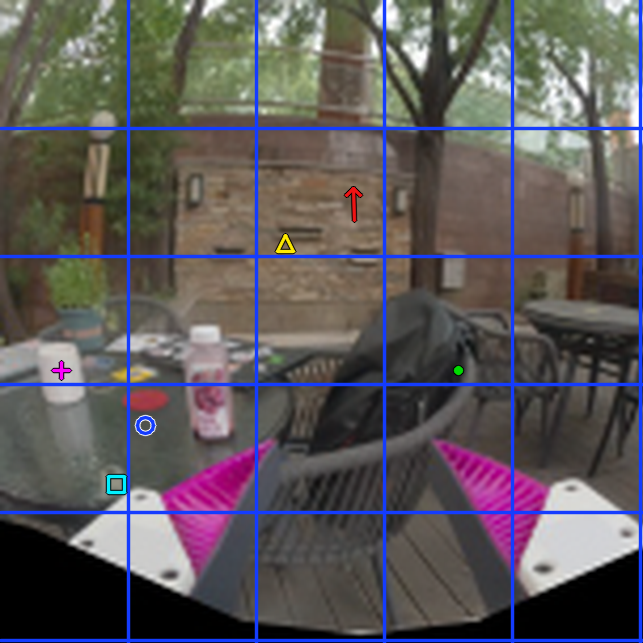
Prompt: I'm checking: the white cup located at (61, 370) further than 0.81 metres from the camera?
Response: Nope.

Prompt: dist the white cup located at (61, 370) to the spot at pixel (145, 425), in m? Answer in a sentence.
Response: The Euclidean distance from the white cup located at (61, 370) to the spot at pixel (145, 425) measures 0.20 metres.

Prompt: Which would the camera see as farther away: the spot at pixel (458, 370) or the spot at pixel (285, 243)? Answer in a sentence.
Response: Given the spot at pixel (458, 370) and the spot at pixel (285, 243), the farther one from the lens is the spot at pixel (285, 243).

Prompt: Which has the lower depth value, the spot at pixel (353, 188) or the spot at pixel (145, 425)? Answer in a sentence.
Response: Measured from the camera, the closer of the spot at pixel (353, 188) and the spot at pixel (145, 425) is the spot at pixel (145, 425).

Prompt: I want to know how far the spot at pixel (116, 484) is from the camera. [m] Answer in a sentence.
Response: The distance from the camera to the spot at pixel (116, 484) is 0.36 metres.

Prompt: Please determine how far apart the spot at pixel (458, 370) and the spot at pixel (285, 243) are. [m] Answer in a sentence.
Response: The 3D distance between the spot at pixel (458, 370) and the spot at pixel (285, 243) comes to 3.17 metres.

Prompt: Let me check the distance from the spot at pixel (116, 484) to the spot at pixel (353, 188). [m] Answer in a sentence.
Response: A string stretched from the spot at pixel (116, 484) to the spot at pixel (353, 188) would measure 3.75 metres.

